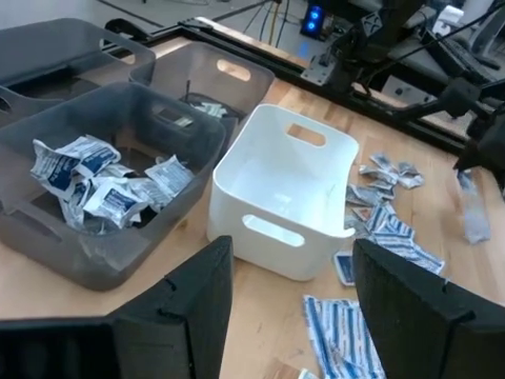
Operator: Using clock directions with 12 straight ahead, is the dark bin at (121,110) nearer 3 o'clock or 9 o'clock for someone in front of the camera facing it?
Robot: 3 o'clock.
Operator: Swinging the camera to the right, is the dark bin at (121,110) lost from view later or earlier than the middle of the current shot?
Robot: Earlier.
